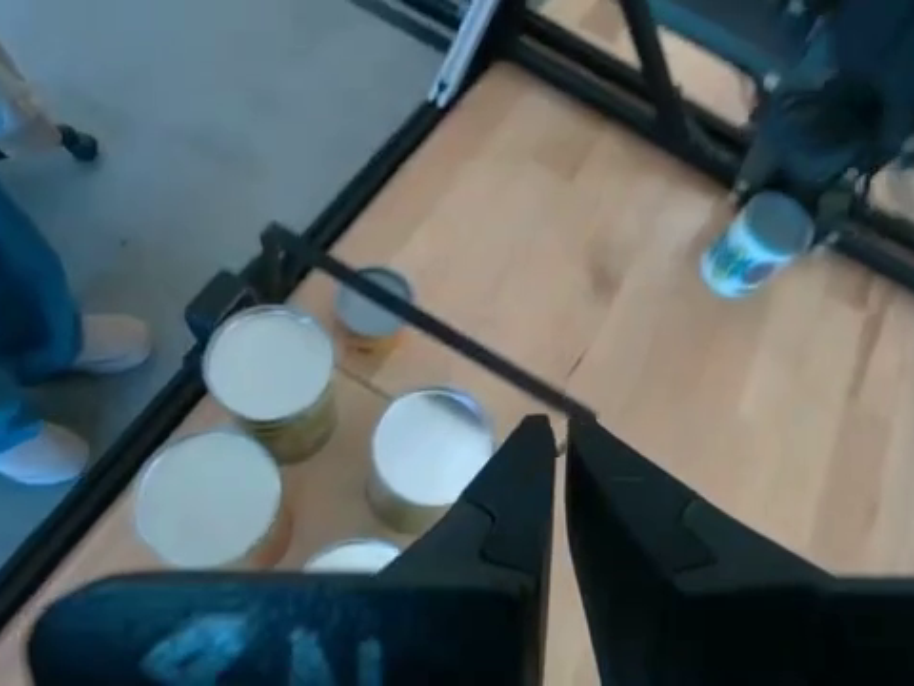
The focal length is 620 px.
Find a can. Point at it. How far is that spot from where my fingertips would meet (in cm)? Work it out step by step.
Where the fingertips would meet: at (548, 442), depth ≈ 10.9 cm
Can: at (267, 363), depth ≈ 33.5 cm
Ahead = object depth − fingertip depth = 33.5 − 10.9 = 22.6 cm
Right of the fingertips ≈ -13.1 cm
Down from the fingertips ≈ -0.4 cm
Distance = √(ahead² + right² + down²) = √(22.6² + (-13.1)² + (-0.4)²) = 26.1 cm
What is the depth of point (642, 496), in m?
0.074
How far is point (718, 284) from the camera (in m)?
0.597
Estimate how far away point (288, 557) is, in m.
0.383
